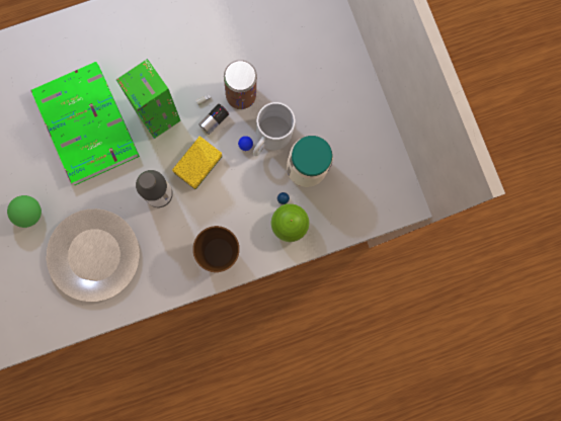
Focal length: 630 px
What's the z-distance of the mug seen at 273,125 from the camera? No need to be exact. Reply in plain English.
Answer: The distance from the camera to the mug seen at 273,125 is 4 ft.
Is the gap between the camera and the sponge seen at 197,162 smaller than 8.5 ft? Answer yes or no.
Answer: Yes
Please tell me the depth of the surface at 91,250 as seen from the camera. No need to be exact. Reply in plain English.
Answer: The z-distance from the camera to the surface at 91,250 is 4 ft.
